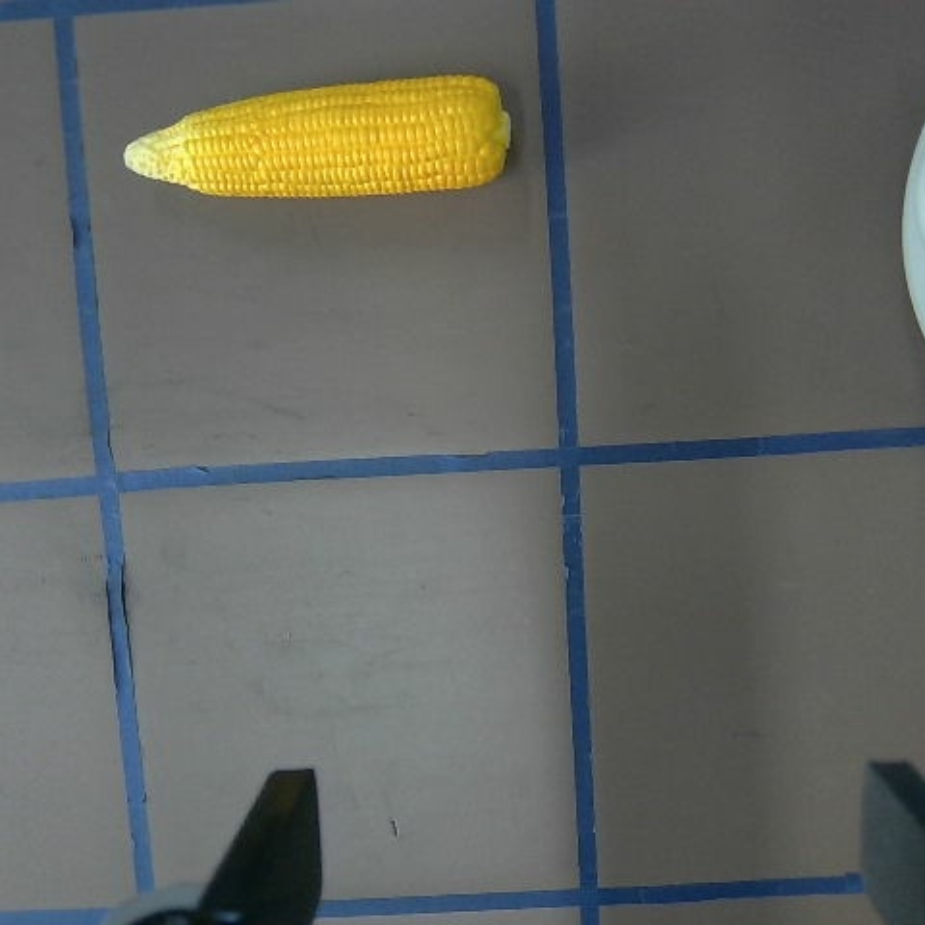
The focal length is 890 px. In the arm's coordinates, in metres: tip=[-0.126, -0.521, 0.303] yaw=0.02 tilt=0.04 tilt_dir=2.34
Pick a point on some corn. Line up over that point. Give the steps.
Corn: at (326, 139)
Spot straight below the gripper: (552, 529)
Error right in the picture: about -0.101 m
Error up in the picture: about 0.186 m
Picture right, in the arm's axes = (cos(yaw), sin(yaw)) = (cos(0.02), sin(0.02)) = (1.000, 0.020)
Picture up, in the arm's axes = (-sin(yaw), cos(yaw)) = (-0.020, 1.000)
Move = error right * picture right + error up * picture up = -0.101 * (1.000, 0.020) + 0.186 * (-0.020, 1.000) = (-0.105, 0.184) m
Target = tip + move = (-0.126, -0.521) + (-0.105, 0.184) = (-0.231, -0.337) m
Length of the move = sqrt((-0.105)^2 + 0.184^2) = 0.212 m
Already lined up (within 0.02 m)? 0.212 >= 0.02, so no
